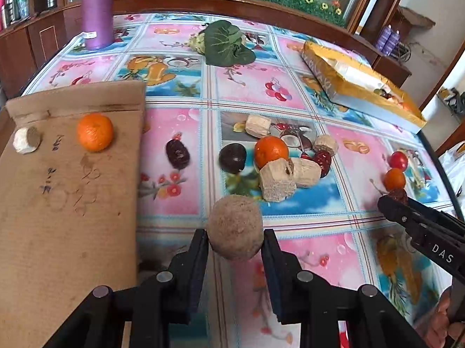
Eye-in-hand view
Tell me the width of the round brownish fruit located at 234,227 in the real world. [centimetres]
Best guess: 3.0 centimetres.

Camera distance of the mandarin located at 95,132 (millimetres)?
It's roughly 156 millimetres from the lens.

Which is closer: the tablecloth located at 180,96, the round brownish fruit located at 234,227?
The nearer one is the round brownish fruit.

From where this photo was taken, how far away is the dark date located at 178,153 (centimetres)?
Around 17.8 centimetres.

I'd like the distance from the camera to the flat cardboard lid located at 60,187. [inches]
Somewhere near 5.7 inches.

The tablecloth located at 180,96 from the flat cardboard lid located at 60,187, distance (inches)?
Roughly 6.6 inches.

